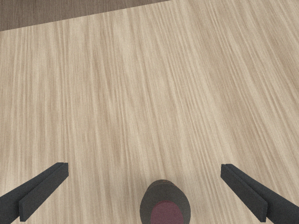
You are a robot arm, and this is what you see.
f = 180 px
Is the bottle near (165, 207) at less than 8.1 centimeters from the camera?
no
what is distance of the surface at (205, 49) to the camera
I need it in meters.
0.364 meters
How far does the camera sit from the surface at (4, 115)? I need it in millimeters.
337 millimeters
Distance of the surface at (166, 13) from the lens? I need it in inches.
15.6 inches
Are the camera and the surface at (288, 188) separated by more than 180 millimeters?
yes
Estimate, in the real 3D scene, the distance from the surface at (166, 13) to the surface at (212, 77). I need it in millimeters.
184 millimeters
